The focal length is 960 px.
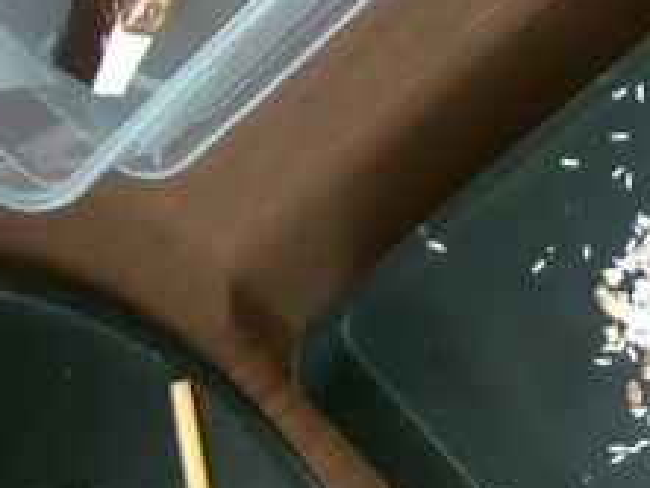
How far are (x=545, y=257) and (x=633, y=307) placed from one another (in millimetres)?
40

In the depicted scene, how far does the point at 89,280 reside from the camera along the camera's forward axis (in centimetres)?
42.1

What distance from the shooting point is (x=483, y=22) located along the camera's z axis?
361 mm

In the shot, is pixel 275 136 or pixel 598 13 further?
pixel 275 136

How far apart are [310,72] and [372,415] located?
0.140 meters

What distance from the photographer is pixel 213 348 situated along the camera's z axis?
0.414 meters

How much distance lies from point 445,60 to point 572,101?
0.174ft

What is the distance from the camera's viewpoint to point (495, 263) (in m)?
0.377

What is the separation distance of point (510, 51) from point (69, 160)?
16.0 centimetres

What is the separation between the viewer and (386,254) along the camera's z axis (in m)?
0.370

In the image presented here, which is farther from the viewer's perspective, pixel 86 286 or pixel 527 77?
pixel 86 286

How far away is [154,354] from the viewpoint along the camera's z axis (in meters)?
0.413

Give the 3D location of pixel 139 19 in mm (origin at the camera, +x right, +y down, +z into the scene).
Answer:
(-63, -81, 359)

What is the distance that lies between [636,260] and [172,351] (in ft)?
0.621

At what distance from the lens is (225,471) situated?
16.55 inches

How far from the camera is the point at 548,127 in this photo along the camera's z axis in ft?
1.153

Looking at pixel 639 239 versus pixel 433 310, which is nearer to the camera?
pixel 639 239

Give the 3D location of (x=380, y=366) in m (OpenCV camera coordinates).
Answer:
(0.024, 0.049, 0.399)

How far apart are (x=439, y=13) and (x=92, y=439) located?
0.226 meters

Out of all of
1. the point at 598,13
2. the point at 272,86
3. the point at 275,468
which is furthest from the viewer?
the point at 275,468

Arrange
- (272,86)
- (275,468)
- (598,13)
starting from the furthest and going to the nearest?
(275,468)
(272,86)
(598,13)

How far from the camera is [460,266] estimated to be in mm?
381

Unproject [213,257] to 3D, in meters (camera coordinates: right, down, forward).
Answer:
(-0.042, 0.005, 0.407)
